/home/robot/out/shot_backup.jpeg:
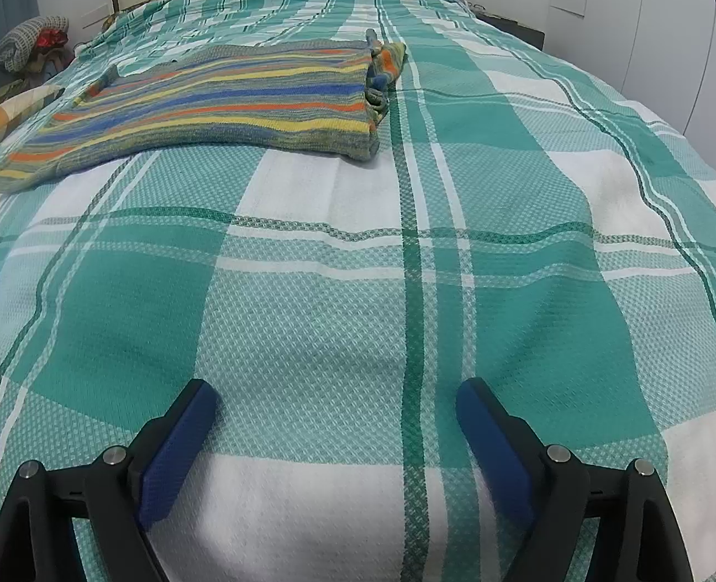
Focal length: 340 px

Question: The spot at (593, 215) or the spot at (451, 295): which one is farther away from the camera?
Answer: the spot at (593, 215)

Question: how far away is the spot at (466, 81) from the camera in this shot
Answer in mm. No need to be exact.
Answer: roughly 247 mm

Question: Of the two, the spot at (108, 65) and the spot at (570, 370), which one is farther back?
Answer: the spot at (108, 65)

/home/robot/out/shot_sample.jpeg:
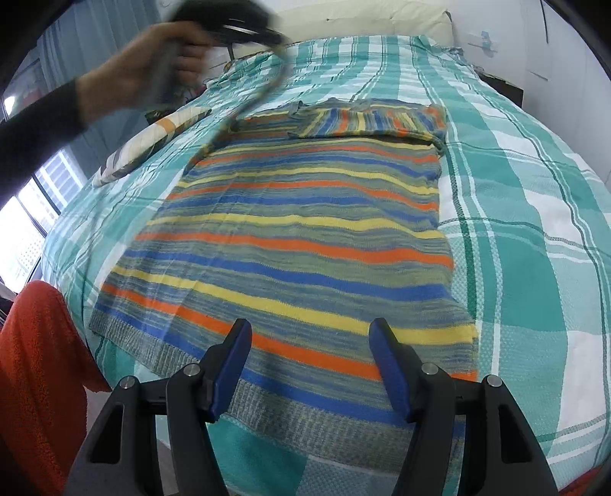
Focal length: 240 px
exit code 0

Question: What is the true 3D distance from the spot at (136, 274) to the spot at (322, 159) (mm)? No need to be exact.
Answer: roughly 246 mm

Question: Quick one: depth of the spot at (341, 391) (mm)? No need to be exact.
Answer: roughly 111 mm

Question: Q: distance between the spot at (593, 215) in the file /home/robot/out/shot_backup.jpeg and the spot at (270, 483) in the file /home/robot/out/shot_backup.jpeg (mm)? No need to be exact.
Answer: roughly 176 mm

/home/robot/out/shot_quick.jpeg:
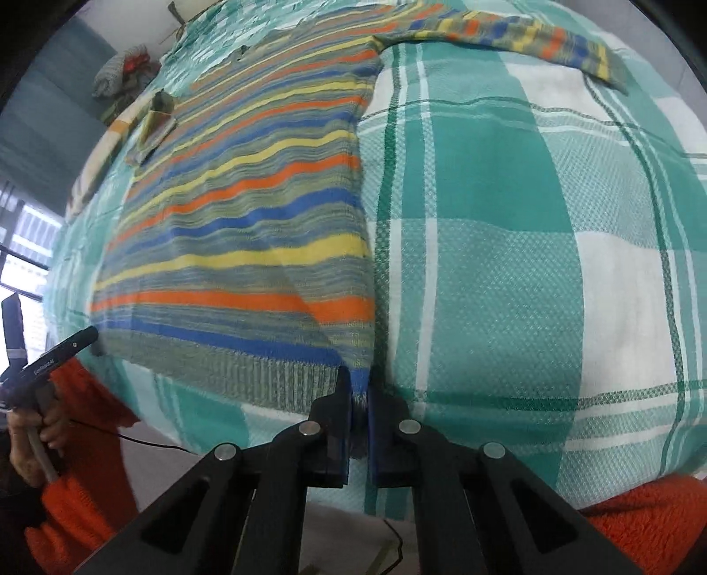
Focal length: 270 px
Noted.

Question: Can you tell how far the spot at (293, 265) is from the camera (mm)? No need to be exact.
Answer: roughly 140 mm

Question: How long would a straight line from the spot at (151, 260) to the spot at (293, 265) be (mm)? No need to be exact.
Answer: roughly 154 mm

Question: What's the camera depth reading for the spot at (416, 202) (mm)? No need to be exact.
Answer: roughly 126 mm

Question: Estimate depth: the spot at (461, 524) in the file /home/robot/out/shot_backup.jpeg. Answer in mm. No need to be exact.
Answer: roughly 67 mm

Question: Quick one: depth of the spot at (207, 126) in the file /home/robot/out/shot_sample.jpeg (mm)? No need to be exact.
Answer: roughly 495 mm

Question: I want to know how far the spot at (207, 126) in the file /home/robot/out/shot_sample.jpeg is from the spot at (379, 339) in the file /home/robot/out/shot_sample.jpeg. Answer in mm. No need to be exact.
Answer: roughly 626 mm

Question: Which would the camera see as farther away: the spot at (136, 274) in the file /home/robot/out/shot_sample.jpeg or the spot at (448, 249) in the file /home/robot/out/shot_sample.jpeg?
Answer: the spot at (136, 274) in the file /home/robot/out/shot_sample.jpeg

